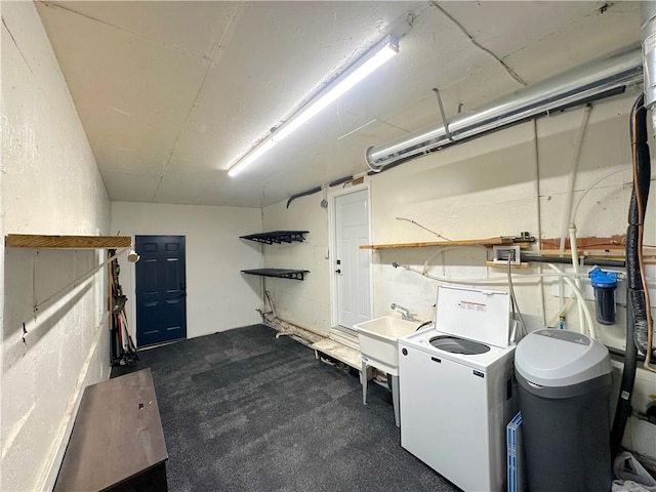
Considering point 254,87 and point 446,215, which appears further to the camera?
point 446,215

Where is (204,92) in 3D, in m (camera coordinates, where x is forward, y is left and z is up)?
(1.64, 0.76, 0.95)

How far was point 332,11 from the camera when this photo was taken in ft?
3.60

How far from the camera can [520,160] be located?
202 cm

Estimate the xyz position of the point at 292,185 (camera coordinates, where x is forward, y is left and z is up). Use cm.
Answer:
(406, 54, 93)

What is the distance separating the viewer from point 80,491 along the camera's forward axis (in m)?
1.04

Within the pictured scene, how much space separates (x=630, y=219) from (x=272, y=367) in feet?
11.9

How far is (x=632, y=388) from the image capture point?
59.4 inches

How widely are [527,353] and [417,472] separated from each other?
3.77ft

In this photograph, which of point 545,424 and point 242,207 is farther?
point 242,207

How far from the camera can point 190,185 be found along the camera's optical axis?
3.75 m

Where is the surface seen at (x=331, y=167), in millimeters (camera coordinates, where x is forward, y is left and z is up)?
(3252, -44, 960)

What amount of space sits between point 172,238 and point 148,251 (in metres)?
0.45

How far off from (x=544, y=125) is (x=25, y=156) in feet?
9.22

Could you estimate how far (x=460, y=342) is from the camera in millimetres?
2059

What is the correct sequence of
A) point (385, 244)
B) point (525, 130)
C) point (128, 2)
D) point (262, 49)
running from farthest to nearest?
point (385, 244) > point (525, 130) > point (262, 49) > point (128, 2)

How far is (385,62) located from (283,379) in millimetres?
3245

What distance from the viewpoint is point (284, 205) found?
5.09 metres

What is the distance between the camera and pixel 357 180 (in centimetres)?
347

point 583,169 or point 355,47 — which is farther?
point 583,169

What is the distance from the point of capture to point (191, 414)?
2.60 metres

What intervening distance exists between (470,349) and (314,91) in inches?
81.5

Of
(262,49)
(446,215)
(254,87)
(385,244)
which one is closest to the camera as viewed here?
(262,49)
